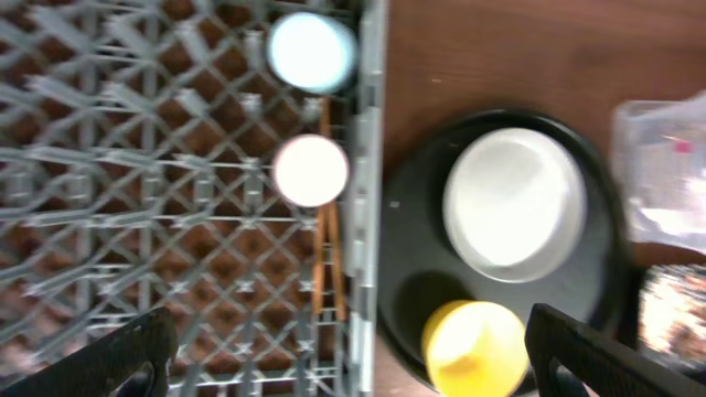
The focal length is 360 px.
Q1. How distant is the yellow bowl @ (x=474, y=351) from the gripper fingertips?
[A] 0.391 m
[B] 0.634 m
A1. [A]

